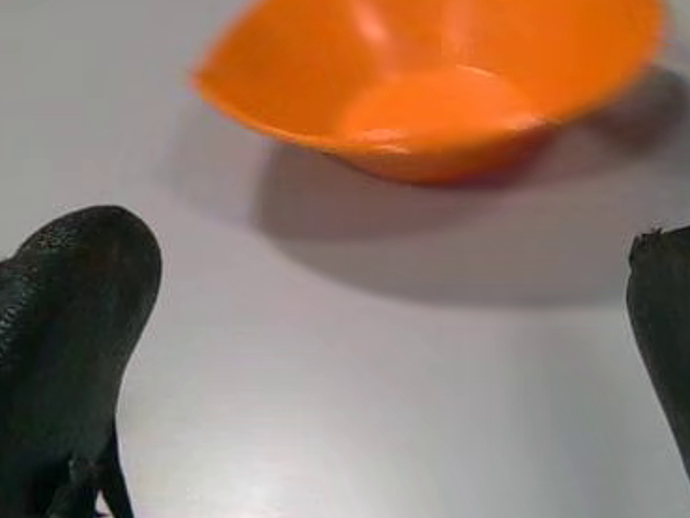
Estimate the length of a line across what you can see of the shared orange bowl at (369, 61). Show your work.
Real size ≈ 17.7 cm
Edges: (198, 66), (654, 53)
Apparent size = √((654 - 198)² + (66 - 53)²) = 456 px
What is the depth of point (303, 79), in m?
0.353
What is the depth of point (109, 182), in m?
0.361
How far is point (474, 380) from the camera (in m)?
0.232
